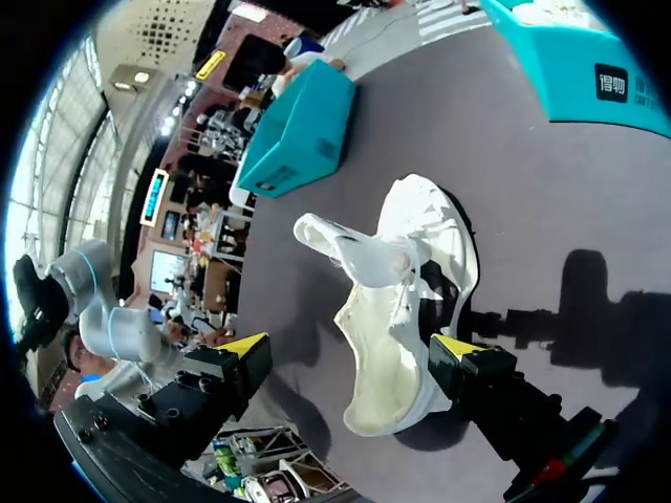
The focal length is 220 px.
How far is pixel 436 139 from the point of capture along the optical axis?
27.8 cm

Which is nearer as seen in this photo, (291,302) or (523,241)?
(523,241)

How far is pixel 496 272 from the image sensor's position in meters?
0.199

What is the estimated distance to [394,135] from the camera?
34.3 cm

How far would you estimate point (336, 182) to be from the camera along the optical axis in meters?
0.446

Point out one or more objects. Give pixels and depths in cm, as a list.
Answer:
- shoe (389, 347): 17.7 cm

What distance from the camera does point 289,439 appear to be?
156.1 cm

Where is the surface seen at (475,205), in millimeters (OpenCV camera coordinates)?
(148, -62, 227)

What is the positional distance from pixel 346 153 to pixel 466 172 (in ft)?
0.913

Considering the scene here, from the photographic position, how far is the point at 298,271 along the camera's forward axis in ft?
1.633

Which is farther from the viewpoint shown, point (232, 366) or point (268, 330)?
point (268, 330)

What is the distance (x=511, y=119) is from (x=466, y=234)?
17.9cm

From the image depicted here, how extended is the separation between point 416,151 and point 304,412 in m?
0.562

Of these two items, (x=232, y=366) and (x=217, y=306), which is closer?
(x=232, y=366)

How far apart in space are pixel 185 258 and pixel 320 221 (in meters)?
6.556

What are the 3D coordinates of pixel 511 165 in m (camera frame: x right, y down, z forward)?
(0.190, -0.110, 0.193)

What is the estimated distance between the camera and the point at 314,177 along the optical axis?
1.616 feet

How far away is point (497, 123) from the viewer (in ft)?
0.671
